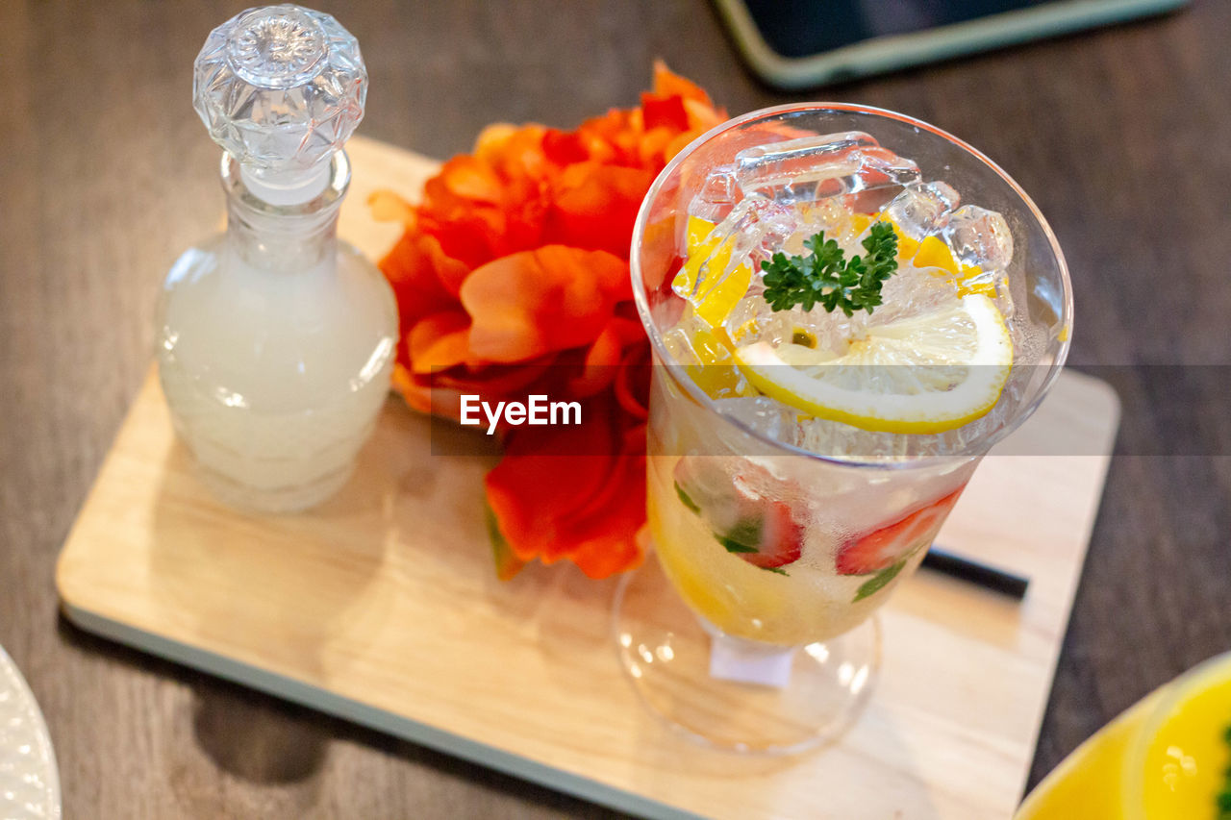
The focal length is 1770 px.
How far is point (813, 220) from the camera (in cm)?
39.5
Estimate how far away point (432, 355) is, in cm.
43.7
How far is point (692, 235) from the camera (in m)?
0.386
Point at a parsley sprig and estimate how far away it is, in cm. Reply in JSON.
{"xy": [832, 273], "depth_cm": 35.9}
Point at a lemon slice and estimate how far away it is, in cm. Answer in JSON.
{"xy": [896, 371], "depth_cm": 35.9}
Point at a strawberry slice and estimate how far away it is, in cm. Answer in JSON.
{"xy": [895, 538], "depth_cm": 37.0}
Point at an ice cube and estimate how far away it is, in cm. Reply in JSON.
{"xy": [821, 167], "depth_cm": 39.8}
